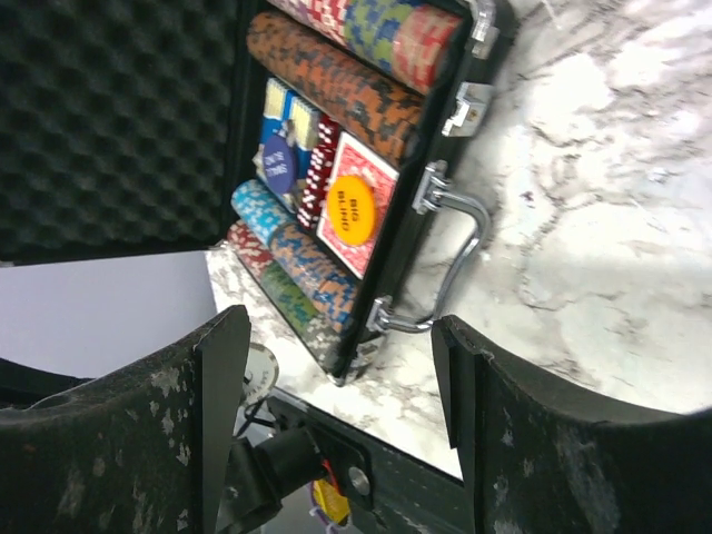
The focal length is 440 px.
how much do we shift the wrist sideways to center the fingers on the case handle @ 434,195
Right 49 mm

How far ahead of the fingertips, in the direction they point, is the case handle @ 434,195?
About 109 mm

Should the TCP slide left or right to align with the lid @ 117,91?
Left

The lid @ 117,91 — how far ahead of the fingertips along the approach axis?
About 246 mm

